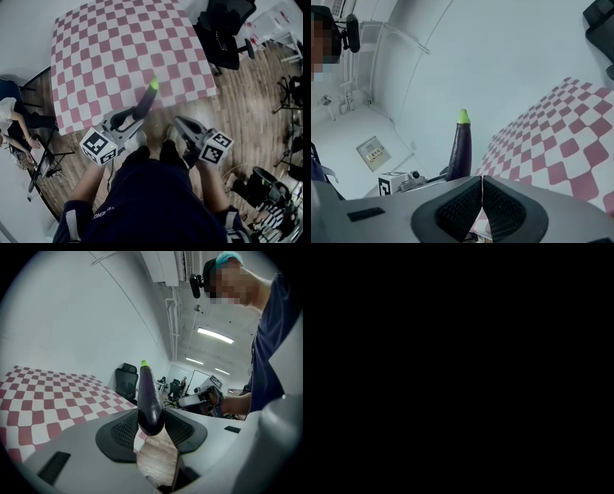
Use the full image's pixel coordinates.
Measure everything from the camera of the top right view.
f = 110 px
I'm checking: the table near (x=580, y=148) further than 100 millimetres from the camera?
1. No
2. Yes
2

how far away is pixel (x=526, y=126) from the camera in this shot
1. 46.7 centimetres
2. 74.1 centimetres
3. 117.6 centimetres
2

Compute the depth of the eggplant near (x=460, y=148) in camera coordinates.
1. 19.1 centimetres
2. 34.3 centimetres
1

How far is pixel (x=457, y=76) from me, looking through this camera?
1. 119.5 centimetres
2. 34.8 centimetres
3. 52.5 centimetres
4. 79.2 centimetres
1

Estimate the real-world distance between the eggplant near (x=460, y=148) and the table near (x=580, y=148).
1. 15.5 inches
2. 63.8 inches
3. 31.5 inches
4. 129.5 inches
1

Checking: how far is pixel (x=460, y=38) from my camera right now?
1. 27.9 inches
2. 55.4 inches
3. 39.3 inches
3

